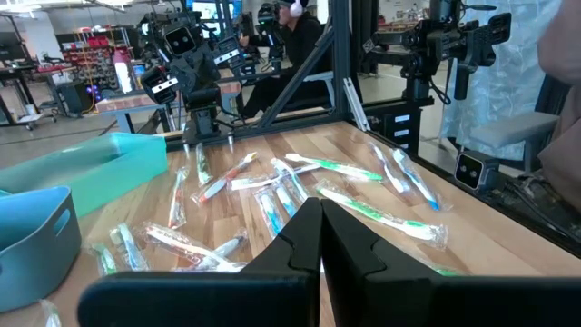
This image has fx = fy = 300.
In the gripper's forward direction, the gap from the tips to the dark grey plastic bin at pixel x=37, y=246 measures 159 millimetres.
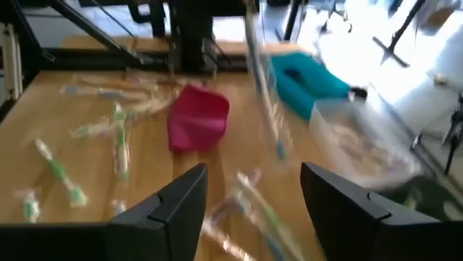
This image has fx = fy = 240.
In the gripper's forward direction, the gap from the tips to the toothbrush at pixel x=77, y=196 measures 187 millimetres.
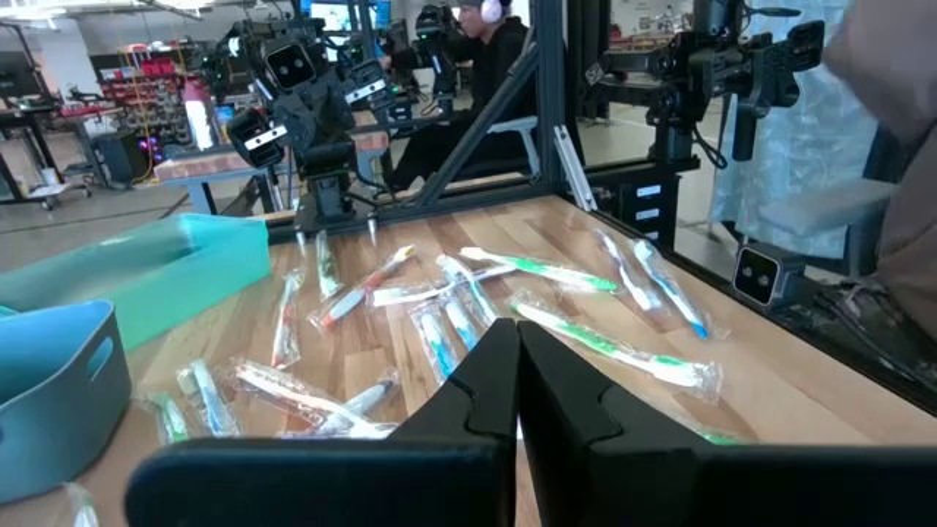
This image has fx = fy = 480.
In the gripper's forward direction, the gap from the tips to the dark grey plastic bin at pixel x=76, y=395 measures 170 millimetres.
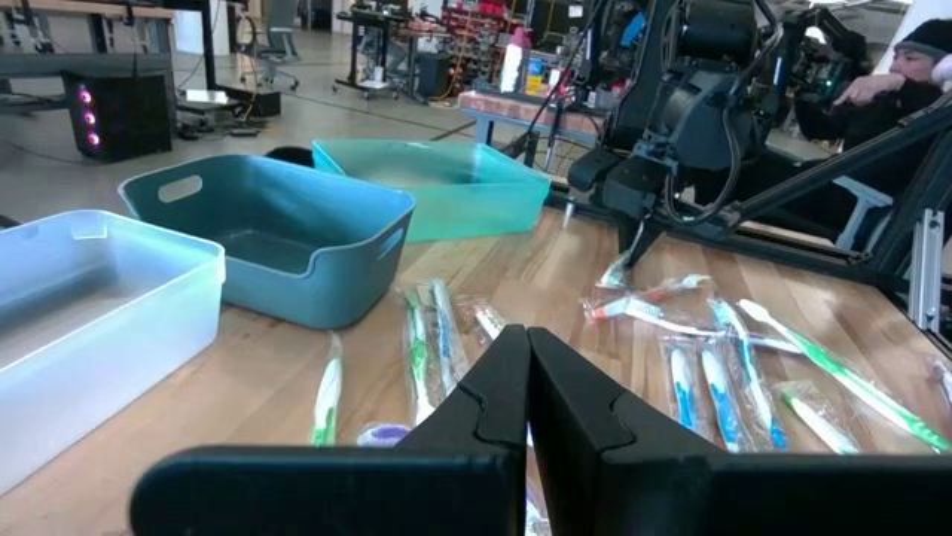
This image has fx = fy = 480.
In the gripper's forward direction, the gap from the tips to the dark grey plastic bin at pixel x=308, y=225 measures 369 millimetres.
